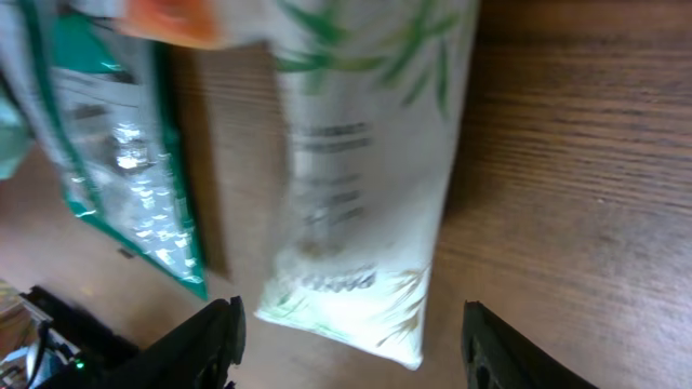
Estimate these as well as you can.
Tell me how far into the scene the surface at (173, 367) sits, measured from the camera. Around 6.4 cm.
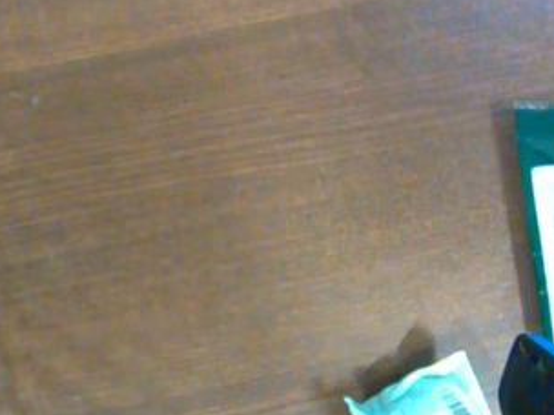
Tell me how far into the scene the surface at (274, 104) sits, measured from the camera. Around 40.4 cm.
